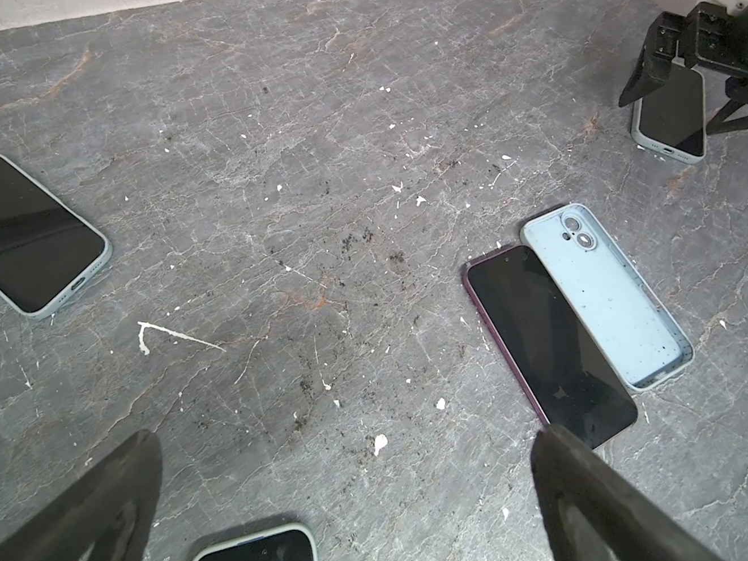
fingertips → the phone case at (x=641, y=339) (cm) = 32.9
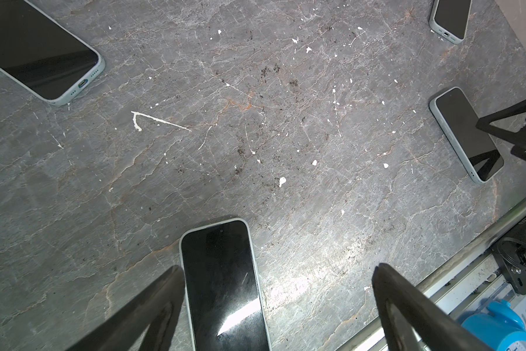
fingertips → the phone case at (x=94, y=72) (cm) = 29.2
